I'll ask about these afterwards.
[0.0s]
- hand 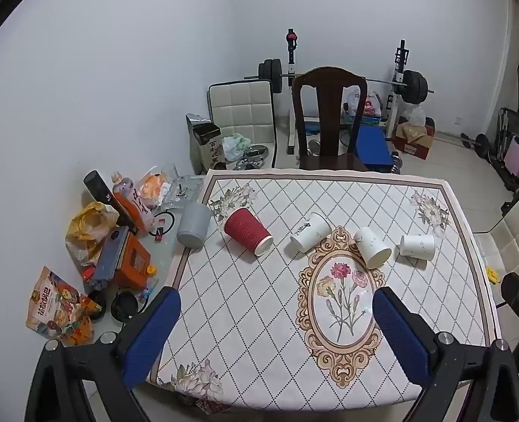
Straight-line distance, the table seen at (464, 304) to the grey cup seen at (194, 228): 736 millimetres.
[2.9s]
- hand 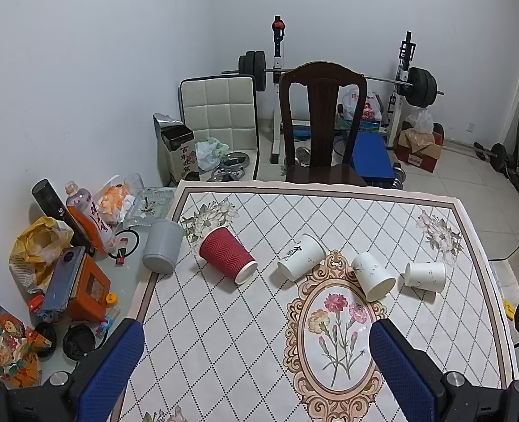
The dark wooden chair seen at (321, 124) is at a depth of 1253 millimetres.
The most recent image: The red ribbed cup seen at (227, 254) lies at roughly 546 millimetres from the camera.
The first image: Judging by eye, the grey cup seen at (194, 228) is 583 millimetres from the camera.
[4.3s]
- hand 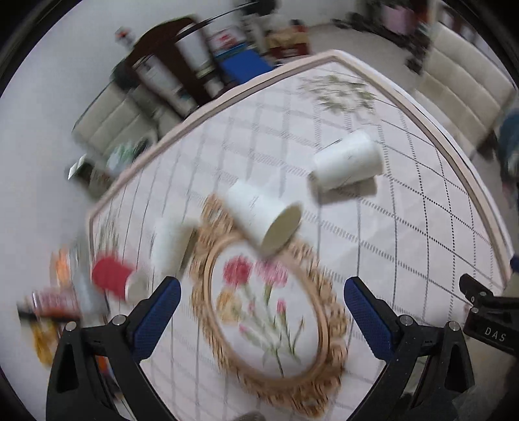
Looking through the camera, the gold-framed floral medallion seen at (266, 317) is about 263 millimetres away.
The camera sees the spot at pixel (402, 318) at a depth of 68 millimetres.
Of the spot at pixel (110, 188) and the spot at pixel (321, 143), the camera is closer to the spot at pixel (321, 143).
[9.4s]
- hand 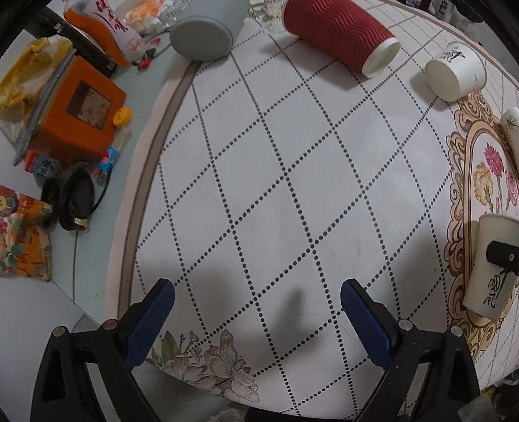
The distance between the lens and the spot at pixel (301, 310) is 153 millimetres.
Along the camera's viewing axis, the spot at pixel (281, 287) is 158 millimetres out.
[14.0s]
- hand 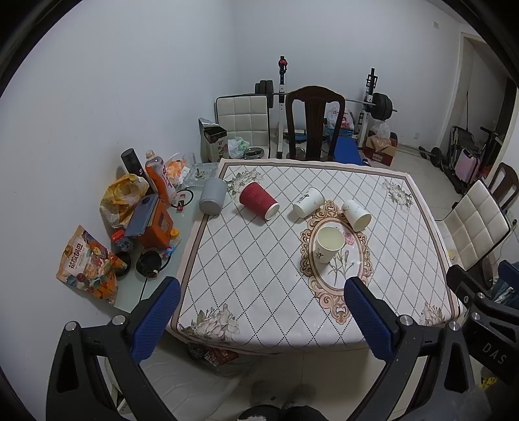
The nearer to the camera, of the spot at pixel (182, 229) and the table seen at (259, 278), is the table seen at (259, 278).
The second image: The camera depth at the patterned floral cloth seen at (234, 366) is 443 millimetres.
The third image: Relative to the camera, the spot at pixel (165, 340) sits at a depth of 295 millimetres.
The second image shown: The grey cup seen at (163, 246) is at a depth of 562 millimetres.
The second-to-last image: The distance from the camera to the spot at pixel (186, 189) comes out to 187 millimetres.
